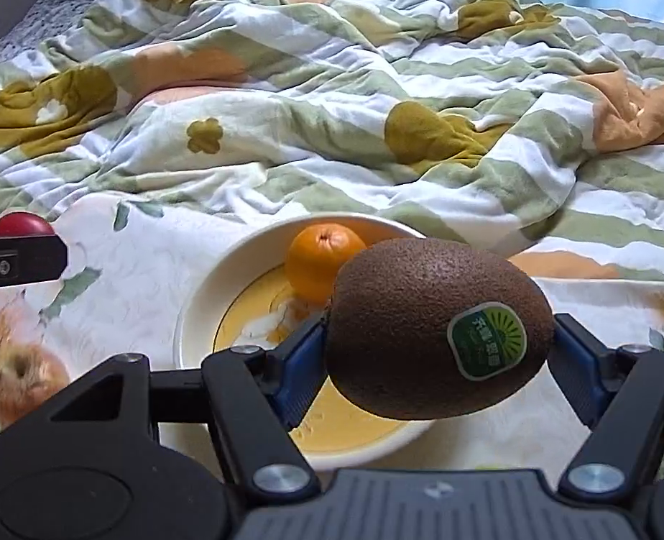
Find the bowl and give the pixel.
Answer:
(198, 308)

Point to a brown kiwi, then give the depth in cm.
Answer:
(422, 329), 11.5 cm

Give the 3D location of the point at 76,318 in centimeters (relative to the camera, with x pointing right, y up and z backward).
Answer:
(-21.7, -4.6, -41.5)

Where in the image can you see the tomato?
(23, 226)

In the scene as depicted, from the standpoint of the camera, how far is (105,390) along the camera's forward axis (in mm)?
90

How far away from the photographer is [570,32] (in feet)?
2.945

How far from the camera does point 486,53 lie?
928 millimetres

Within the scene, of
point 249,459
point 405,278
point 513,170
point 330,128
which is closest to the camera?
point 249,459

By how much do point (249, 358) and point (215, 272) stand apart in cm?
28.8

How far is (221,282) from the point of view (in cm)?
38.7

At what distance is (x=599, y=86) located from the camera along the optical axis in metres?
0.738

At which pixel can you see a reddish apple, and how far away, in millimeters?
[23,380], 314 millimeters

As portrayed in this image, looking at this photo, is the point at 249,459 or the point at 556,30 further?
the point at 556,30

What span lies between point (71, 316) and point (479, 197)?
0.449 m

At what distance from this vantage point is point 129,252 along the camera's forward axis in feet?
1.493

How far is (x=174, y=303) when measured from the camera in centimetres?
41.2

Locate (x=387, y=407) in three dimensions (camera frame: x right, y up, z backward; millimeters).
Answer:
(12, -32, -123)

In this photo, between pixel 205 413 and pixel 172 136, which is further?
pixel 172 136

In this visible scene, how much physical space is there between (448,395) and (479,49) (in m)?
0.970

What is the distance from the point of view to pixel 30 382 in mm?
313

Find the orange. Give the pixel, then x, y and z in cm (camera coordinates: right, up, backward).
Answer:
(317, 257), at (-0.9, 0.8, -35.5)
